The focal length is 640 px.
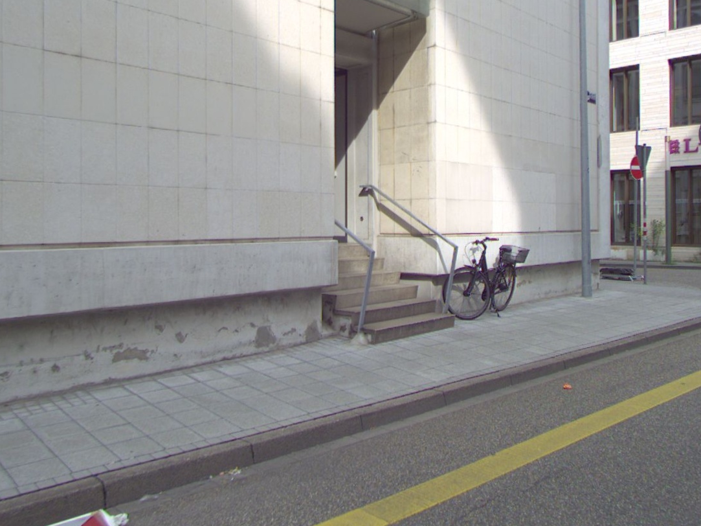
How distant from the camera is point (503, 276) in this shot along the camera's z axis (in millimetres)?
10133

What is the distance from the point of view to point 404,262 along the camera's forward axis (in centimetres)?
920

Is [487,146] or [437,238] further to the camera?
[487,146]

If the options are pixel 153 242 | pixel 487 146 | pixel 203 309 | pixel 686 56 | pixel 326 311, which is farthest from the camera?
pixel 686 56

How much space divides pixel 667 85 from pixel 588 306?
18.5 metres

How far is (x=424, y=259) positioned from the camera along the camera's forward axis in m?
8.96

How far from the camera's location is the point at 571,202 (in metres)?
11.7

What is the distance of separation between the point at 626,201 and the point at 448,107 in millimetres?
21747

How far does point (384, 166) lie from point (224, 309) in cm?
390

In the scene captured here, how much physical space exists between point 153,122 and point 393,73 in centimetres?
452

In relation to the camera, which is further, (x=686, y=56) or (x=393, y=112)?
(x=686, y=56)

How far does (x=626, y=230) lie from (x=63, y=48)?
27.0 m

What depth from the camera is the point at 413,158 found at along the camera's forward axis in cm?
905

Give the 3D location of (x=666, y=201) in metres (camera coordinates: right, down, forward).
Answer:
(12.30, -2.34, 25.35)

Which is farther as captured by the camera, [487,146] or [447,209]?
[487,146]

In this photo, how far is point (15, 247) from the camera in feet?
16.0

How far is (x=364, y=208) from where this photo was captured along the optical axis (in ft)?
31.7

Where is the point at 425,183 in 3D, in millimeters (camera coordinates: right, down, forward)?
(1035, -1062, 8914)

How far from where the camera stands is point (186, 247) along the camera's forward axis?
5.92 m

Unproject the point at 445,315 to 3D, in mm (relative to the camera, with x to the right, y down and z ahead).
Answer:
(1179, 628, 8182)

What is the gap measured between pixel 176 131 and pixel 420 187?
411 cm

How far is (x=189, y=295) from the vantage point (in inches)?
235

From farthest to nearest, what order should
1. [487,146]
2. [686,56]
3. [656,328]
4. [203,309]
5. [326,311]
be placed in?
[686,56] > [487,146] > [656,328] > [326,311] > [203,309]
